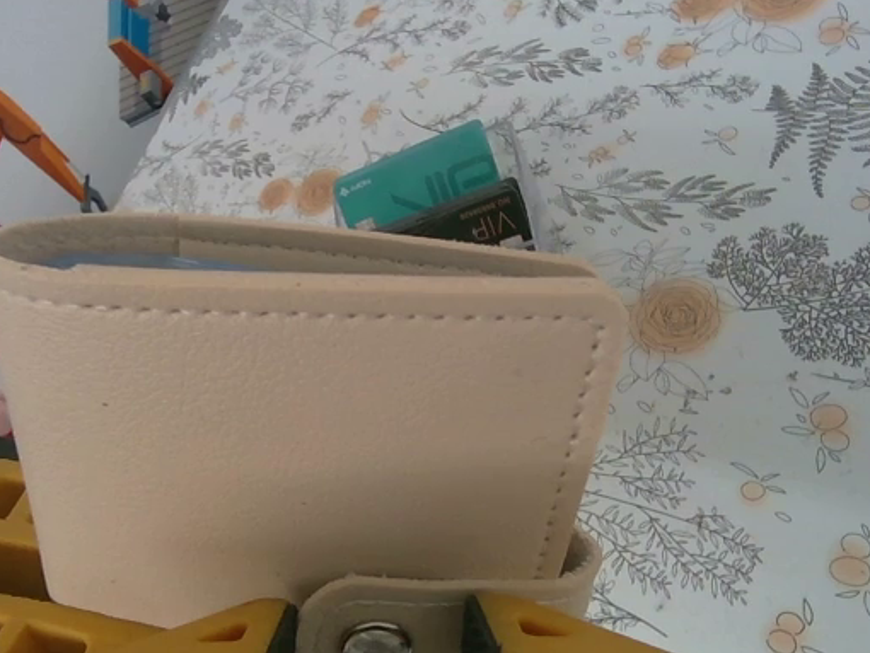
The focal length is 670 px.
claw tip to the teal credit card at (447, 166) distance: 28.8 centimeters
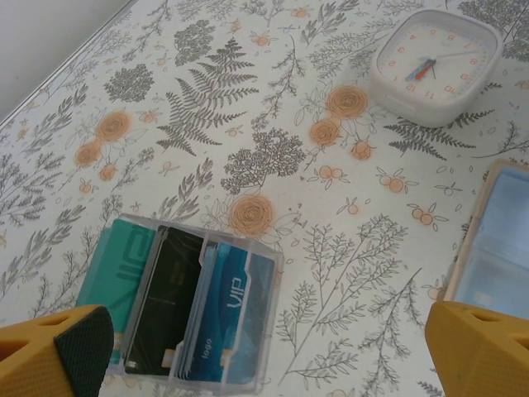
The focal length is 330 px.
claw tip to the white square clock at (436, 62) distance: 28.6 centimeters
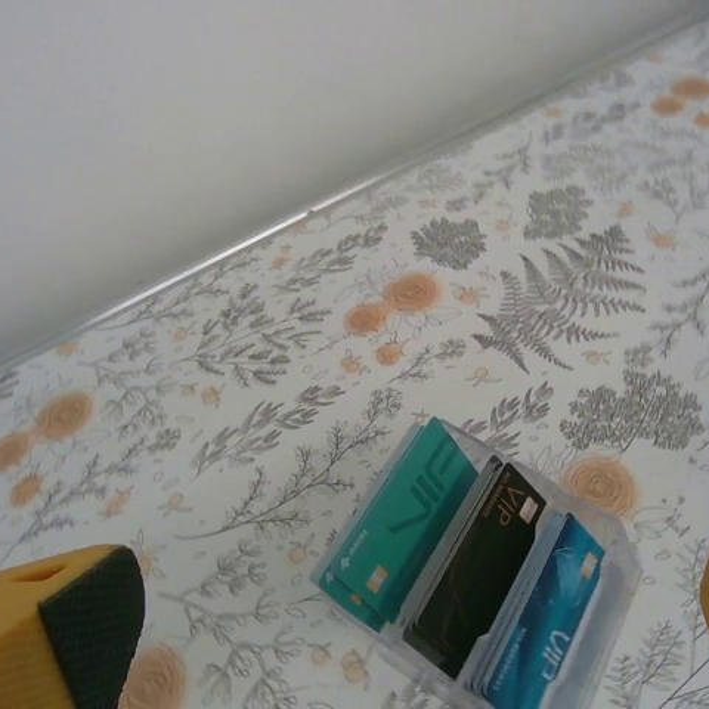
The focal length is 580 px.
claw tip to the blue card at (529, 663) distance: 18.9 centimeters
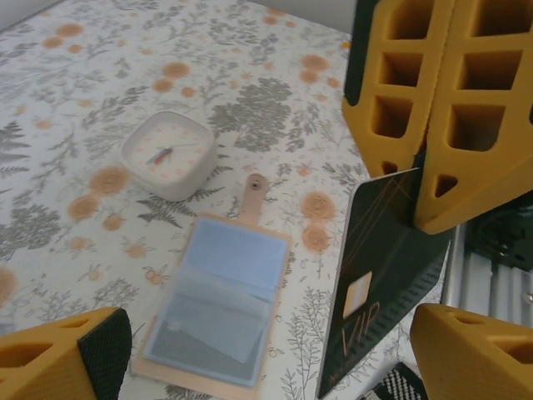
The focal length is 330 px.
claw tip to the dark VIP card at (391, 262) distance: 3.8 centimeters
